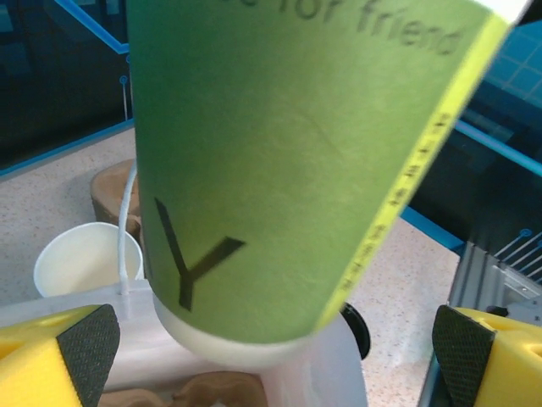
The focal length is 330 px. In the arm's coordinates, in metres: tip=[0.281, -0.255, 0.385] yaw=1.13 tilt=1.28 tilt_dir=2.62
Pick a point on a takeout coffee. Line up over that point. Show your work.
Takeout coffee: at (279, 170)
Going straight down, the gripper lands at: (275, 324)
Error right in the image ≈ -0.013 m
Error up in the image ≈ 0.003 m
Image right, in the arm's axes = (cos(yaw), sin(yaw)) = (cos(1.13), sin(1.13)) = (0.427, 0.904)
Image up, in the arm's axes = (-sin(yaw), cos(yaw)) = (-0.904, 0.427)
Move = error right × image right + error up × image up = -0.013 × (0.427, 0.904) + 0.003 × (-0.904, 0.427) = (-0.008, -0.010) m
Goal = tip + move = (0.281, -0.255) + (-0.008, -0.010) = (0.273, -0.265) m
Length of the move = √((-0.008)² + (-0.010)²) = 0.013 m
Lined up to begin with (within 0.02 m)? 0.013 < 0.02, so yes
